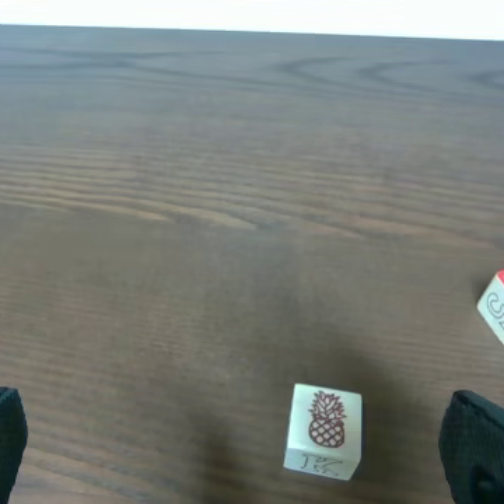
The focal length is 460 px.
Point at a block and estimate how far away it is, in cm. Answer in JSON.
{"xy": [324, 454], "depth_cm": 18.7}
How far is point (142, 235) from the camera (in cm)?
31.9
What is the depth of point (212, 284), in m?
0.29
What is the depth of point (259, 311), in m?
0.27
